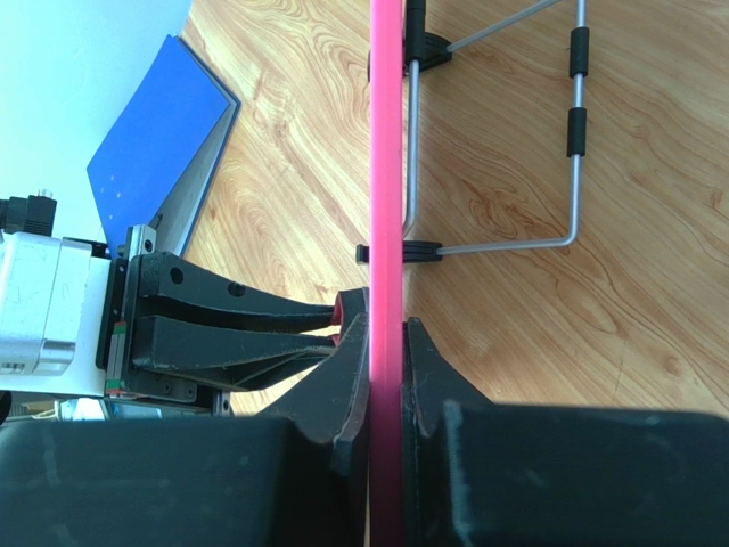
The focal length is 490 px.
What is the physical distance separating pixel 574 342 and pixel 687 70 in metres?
0.154

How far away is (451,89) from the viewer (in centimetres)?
35.8

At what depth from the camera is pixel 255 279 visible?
21.61 inches

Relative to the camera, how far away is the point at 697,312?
229mm

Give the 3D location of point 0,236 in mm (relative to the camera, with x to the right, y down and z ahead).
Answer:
(-125, -13, 174)

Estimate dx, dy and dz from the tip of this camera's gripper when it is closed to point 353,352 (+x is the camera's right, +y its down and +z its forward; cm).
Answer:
(-0.9, 0.1, -3.7)

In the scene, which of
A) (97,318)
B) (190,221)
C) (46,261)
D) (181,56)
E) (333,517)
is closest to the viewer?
(333,517)

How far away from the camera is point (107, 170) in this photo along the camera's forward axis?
80.4 centimetres

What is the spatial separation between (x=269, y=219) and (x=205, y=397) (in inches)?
11.80

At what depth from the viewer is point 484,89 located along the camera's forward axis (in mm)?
337

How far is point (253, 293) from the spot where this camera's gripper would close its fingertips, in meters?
0.122

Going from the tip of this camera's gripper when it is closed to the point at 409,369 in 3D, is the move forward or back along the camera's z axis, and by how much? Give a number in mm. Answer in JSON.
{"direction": "back", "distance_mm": 47}

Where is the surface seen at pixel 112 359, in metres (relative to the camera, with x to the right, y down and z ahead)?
(-0.106, 0.036, 0.213)

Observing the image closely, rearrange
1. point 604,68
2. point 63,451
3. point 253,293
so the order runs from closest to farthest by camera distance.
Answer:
1. point 63,451
2. point 253,293
3. point 604,68

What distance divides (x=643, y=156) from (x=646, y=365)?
11.0 centimetres

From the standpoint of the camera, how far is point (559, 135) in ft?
0.956

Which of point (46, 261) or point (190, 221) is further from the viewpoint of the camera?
point (190, 221)

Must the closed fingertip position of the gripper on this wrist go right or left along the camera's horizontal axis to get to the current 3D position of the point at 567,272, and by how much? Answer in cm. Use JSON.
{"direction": "right", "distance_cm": 11.2}

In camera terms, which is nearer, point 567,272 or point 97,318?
point 97,318

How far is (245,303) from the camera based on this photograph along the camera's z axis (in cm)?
24.8

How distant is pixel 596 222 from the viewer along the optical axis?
270 mm

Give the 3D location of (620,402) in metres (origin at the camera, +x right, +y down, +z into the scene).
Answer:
(0.136, 0.068, 0.252)

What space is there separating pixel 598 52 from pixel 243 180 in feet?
1.387

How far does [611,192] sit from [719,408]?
0.397 ft

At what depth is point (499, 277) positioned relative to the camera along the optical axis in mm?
314

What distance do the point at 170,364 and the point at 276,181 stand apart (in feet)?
1.151

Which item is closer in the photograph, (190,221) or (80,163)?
(190,221)
